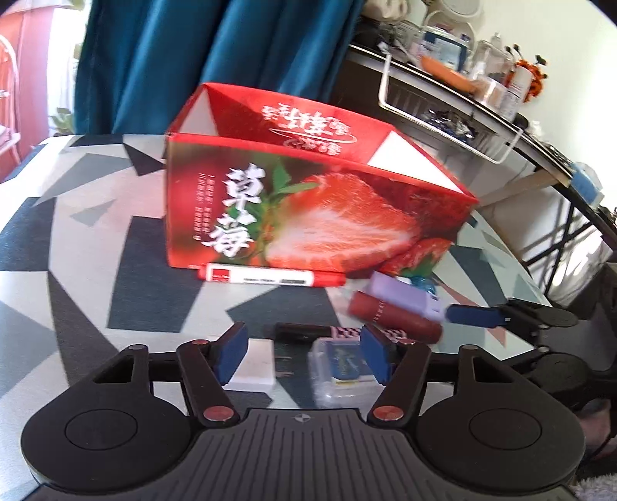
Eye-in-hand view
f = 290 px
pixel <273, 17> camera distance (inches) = 14
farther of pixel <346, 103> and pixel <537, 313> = pixel <346, 103>
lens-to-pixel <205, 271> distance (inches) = 10
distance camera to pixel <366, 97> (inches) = 38
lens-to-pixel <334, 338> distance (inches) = 9
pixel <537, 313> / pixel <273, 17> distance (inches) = 22
